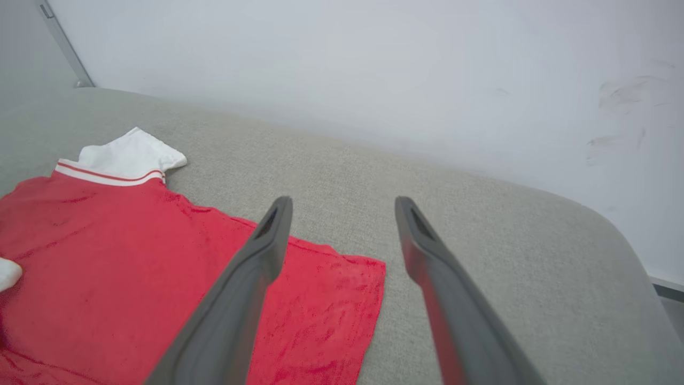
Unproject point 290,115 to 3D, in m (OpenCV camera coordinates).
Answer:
(-0.127, -0.187, 0.660)

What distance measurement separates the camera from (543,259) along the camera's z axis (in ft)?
0.945

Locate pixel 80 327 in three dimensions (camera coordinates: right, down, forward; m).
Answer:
(-0.219, 0.117, 0.207)

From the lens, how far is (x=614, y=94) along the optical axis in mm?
409

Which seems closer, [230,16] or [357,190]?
[357,190]

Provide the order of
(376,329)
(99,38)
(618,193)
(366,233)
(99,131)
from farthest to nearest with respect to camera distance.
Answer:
1. (99,38)
2. (618,193)
3. (99,131)
4. (366,233)
5. (376,329)

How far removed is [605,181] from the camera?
0.502 meters

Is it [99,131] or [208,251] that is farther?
[99,131]

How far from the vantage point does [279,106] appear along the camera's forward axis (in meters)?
0.653

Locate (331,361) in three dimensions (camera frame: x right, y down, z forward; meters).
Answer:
(-0.007, 0.134, 0.201)

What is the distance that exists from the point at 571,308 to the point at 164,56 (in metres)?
0.944

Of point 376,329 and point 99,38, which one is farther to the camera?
point 99,38

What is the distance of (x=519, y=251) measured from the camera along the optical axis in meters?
0.293

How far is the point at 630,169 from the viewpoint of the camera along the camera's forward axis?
471 mm

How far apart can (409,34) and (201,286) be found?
0.494 meters

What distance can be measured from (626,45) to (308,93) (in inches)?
21.93

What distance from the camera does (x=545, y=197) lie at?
383mm

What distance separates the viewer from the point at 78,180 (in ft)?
1.049

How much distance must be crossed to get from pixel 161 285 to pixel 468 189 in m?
0.381

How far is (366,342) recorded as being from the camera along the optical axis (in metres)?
0.212

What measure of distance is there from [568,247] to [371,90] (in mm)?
425

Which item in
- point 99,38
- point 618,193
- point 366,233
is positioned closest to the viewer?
point 366,233

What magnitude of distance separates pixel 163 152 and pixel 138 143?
5.7cm
